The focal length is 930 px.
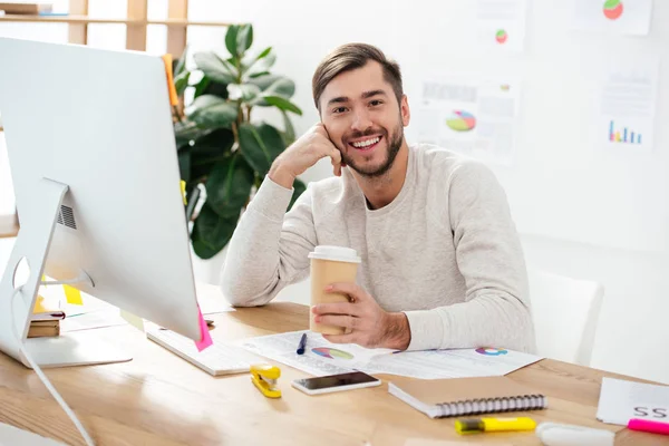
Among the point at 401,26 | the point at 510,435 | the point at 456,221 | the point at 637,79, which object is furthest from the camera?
the point at 401,26

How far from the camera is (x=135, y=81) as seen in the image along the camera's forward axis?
1.27 metres

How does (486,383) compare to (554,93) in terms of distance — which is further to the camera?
(554,93)

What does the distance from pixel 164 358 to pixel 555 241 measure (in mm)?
2093

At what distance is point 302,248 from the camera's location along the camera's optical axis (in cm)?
227

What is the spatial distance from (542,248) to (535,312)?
133cm

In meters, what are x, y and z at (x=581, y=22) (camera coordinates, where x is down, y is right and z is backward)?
(-0.70, 0.86, -3.23)

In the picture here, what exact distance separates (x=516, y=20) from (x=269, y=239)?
168 centimetres

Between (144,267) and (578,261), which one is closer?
(144,267)

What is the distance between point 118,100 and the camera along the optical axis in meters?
1.31

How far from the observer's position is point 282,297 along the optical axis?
410 centimetres

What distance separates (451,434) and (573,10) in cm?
231

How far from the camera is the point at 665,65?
307 cm

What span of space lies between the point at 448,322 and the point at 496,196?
1.40ft

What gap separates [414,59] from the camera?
145 inches

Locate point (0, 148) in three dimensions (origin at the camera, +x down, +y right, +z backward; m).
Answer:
(-0.31, -1.39, -3.87)

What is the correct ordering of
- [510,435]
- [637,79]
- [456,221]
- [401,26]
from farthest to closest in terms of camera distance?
1. [401,26]
2. [637,79]
3. [456,221]
4. [510,435]

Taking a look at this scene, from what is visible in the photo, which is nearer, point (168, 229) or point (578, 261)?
point (168, 229)

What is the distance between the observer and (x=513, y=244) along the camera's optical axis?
1.98m

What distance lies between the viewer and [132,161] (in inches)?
52.5

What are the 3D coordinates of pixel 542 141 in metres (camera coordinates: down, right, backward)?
(-0.30, 0.75, -3.37)

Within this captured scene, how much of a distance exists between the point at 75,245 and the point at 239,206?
220 centimetres

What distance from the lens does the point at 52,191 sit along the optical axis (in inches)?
59.9
